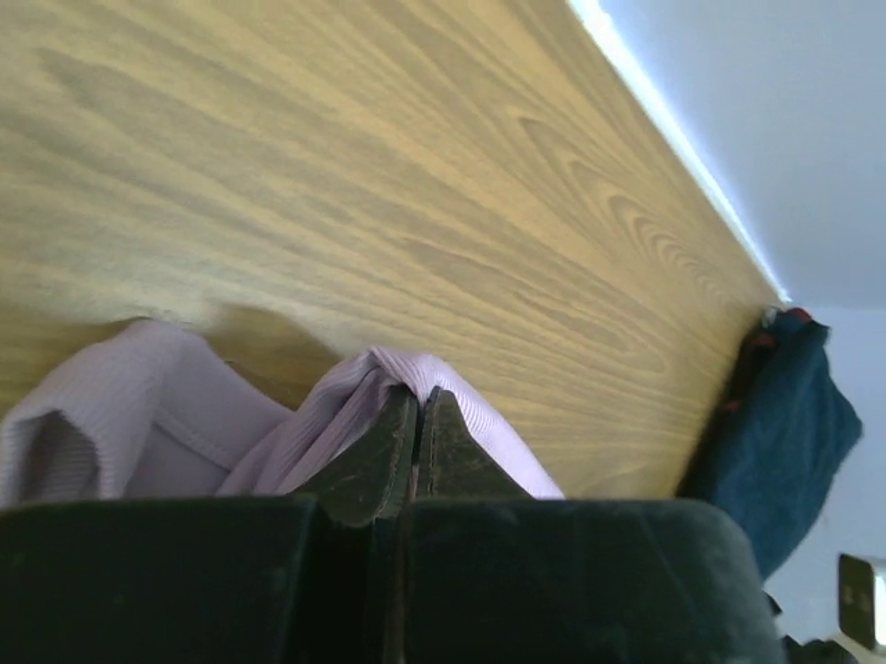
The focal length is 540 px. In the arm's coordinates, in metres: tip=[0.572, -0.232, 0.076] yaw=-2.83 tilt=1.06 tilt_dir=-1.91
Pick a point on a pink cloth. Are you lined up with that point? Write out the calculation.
Pink cloth: at (146, 415)
Going straight down, the gripper lands at: (321, 375)
Gap right in the picture ≈ -0.060 m
Gap up in the picture ≈ 0.000 m
Picture right, in the arm's axes = (cos(yaw), sin(yaw)) = (cos(-2.83), sin(-2.83)) = (-0.952, -0.307)
Picture up, in the arm's axes = (-sin(yaw), cos(yaw)) = (0.307, -0.952)
Move = gap right × picture right + gap up × picture up = -0.060 × (-0.952, -0.307) + 0.000 × (0.307, -0.952) = (0.057, 0.018) m
Goal = tip + move = (0.572, -0.232) + (0.057, 0.018) = (0.629, -0.214) m
Length of the move = √(0.057² + 0.018²) = 0.060 m
Lined up (within 0.02 m)? 0.060 ≥ 0.02, so no
